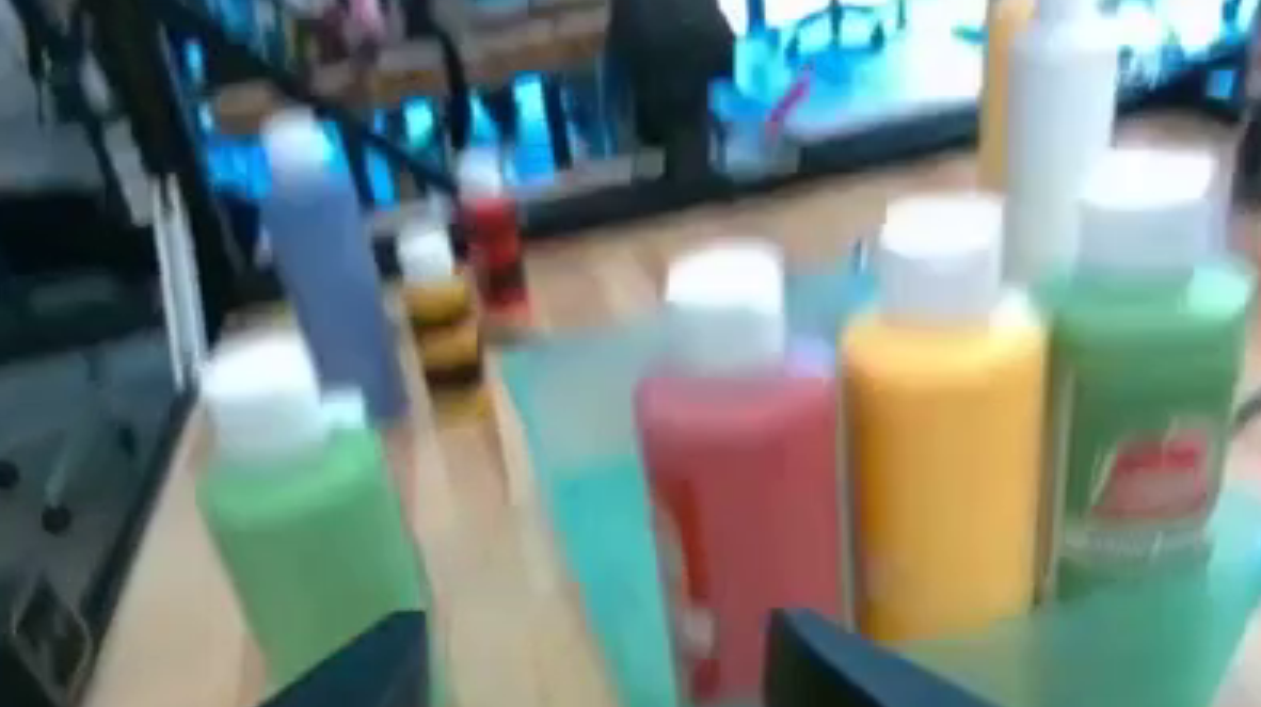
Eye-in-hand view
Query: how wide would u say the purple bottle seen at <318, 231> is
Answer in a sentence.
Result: A gripper closing on the purple bottle seen at <318, 231> needs an opening of about 4.8 centimetres.
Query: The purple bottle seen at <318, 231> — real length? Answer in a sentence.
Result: The longest side of the purple bottle seen at <318, 231> is approximately 16.5 centimetres.
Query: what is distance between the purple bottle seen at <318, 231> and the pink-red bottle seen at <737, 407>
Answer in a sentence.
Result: The vector from the purple bottle seen at <318, 231> to the pink-red bottle seen at <737, 407> has a length of 34.1 centimetres.
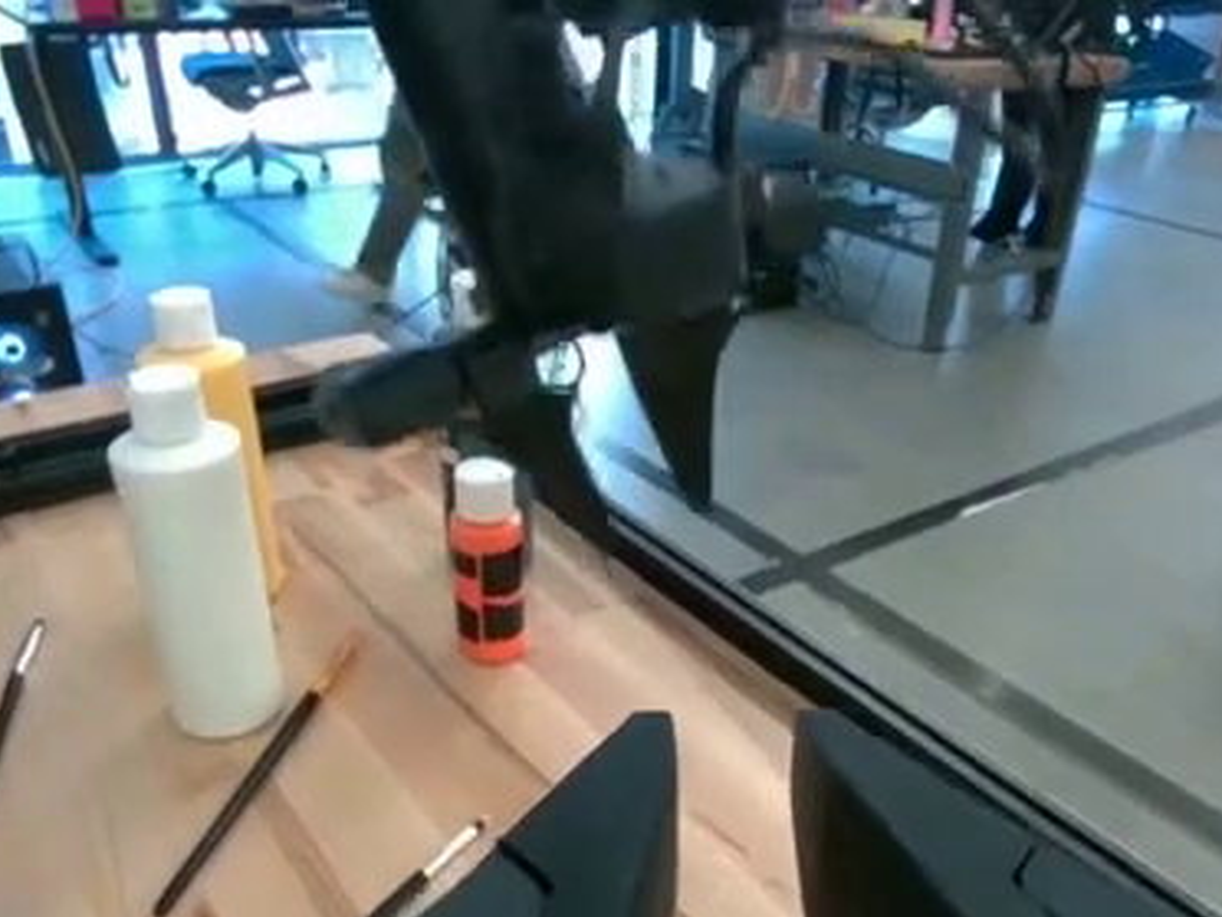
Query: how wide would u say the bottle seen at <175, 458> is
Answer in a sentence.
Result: A gripper closing on the bottle seen at <175, 458> needs an opening of about 4.7 centimetres.
